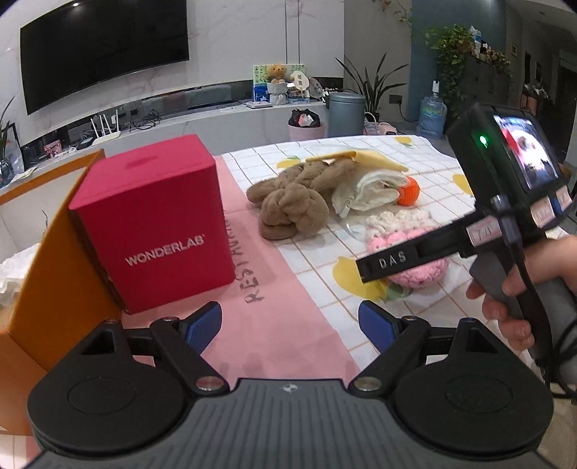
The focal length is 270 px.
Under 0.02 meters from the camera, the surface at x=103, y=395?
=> nope
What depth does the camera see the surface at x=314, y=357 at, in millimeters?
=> 187 millimeters
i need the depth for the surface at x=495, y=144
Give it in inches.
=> 3.9 inches
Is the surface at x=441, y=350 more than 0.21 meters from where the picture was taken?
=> nope
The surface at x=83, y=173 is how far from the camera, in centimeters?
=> 19.5 centimeters
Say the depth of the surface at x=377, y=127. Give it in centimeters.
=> 169.3 centimeters
